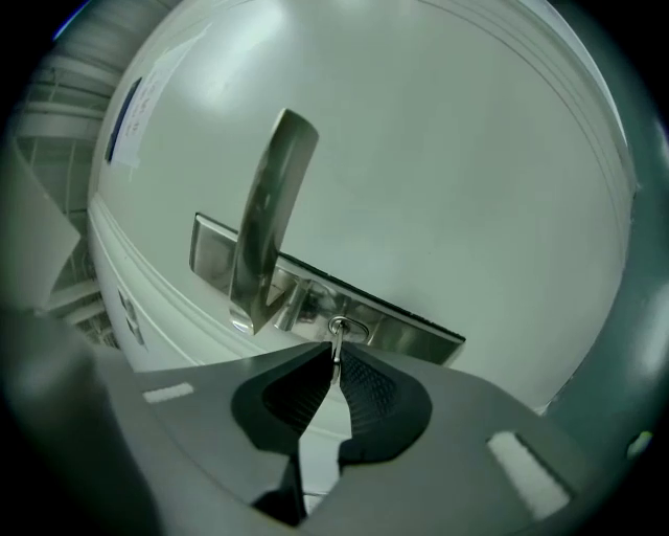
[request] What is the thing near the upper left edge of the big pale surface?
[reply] It is a white sheet of paper with writing on it.
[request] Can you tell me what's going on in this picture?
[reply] A gripper holds a key at the keyhole of a pale door, just below a metal lever handle on a metal plate.
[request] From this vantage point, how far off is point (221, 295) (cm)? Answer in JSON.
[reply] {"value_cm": 15.5}
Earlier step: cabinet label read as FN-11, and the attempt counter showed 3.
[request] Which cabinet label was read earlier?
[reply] FN-11
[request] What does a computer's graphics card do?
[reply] It produces the images that are shown on the screen.
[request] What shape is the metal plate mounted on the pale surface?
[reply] It is a long, narrow rectangle.
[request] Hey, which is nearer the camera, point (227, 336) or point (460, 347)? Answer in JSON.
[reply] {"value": "point (460, 347)"}
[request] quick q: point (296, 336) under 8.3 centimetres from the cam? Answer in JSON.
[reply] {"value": false}
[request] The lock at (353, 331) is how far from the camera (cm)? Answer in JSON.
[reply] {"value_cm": 13.9}
